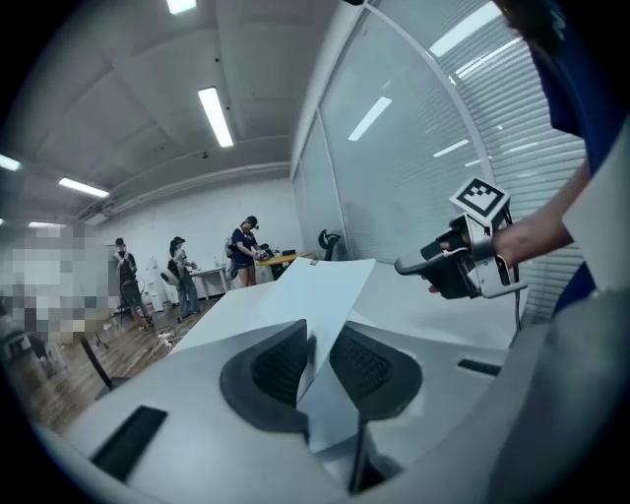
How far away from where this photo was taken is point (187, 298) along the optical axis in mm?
2353

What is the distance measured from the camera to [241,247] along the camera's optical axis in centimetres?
231.1

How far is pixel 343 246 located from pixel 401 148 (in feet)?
3.236

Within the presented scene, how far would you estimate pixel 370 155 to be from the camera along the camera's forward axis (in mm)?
804

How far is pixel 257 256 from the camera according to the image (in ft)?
8.029

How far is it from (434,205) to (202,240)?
4.063m

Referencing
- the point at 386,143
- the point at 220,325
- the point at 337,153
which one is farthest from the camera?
the point at 337,153

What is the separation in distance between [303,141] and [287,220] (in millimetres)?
1917

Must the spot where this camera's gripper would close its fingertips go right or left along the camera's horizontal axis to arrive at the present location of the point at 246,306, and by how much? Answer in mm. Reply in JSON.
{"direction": "left", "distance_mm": 325}

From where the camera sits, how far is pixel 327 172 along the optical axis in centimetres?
145.1

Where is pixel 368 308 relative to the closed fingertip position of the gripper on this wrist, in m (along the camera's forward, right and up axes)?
(0.310, 0.148, -0.129)

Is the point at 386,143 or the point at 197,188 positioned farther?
the point at 197,188

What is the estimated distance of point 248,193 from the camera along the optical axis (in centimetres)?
332.7

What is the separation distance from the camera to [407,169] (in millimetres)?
599

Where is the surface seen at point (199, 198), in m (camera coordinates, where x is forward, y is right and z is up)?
(3.000, -2.903, 1.244)

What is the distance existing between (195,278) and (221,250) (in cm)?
98.9

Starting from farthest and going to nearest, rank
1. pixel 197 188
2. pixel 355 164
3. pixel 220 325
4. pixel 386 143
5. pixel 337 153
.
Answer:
pixel 197 188 → pixel 337 153 → pixel 355 164 → pixel 386 143 → pixel 220 325

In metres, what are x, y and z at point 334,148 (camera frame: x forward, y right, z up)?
(1.189, 0.153, 0.909)

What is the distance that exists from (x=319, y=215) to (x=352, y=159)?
3.352 ft

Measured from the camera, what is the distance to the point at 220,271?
9.162 ft

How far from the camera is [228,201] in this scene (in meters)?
3.201

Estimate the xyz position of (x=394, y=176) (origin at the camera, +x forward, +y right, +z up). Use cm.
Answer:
(68.6, 40.4, 37.9)

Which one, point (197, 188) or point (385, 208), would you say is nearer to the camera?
point (385, 208)

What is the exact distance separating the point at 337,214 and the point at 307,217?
125.7 centimetres

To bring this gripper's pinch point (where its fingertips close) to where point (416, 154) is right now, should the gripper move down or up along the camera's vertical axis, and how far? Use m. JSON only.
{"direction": "up", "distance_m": 0.474}

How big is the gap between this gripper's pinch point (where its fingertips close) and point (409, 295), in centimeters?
44.2

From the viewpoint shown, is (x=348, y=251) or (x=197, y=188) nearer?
(x=348, y=251)
